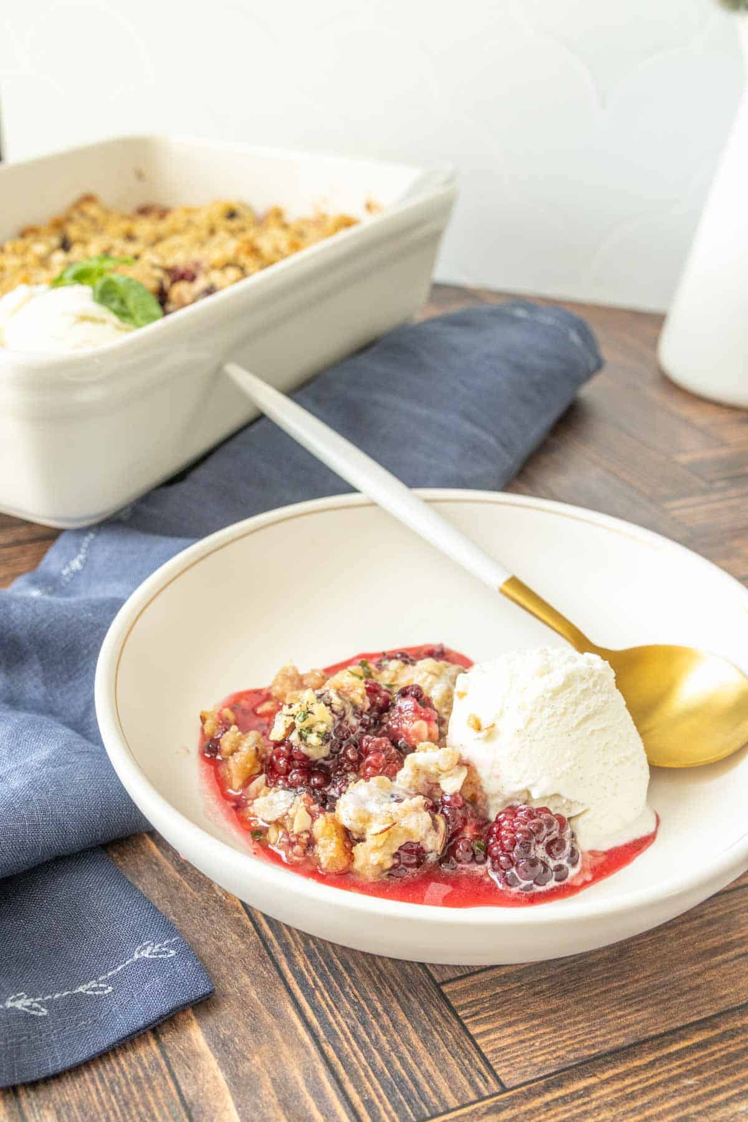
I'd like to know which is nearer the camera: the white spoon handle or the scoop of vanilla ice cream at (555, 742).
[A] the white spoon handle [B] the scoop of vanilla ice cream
[B]
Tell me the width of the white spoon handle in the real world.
10 mm
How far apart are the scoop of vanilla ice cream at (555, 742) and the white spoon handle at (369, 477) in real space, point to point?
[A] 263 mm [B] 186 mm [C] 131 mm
[C]
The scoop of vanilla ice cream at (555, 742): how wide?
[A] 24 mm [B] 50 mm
[B]
